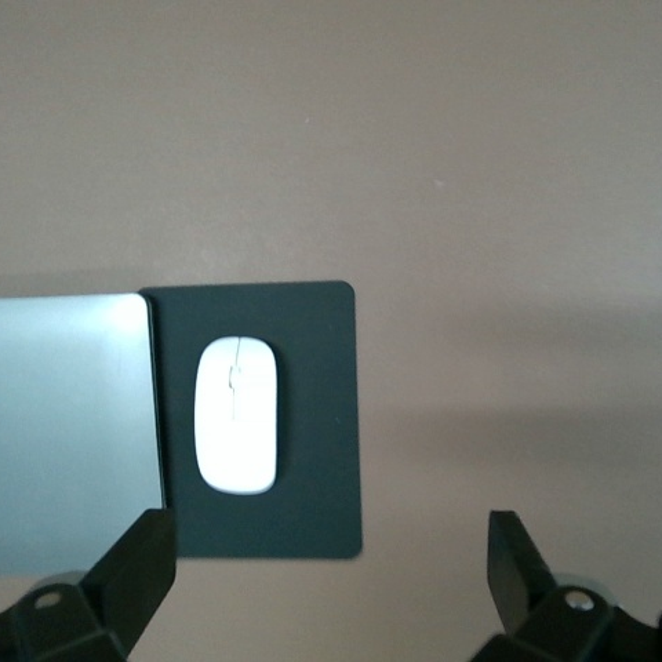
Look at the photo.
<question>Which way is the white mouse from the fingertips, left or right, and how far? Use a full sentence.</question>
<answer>The lateral move that lines the hand up with the white mouse is 3.2 in left.</answer>
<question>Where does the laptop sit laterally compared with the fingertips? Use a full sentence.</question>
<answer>The TCP must translate sideways to align with the laptop, by 9.2 in left.</answer>
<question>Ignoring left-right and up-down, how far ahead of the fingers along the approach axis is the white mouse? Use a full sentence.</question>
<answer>The white mouse lies ahead of the gripper tips, along the gripper axis, by 8.5 in.</answer>
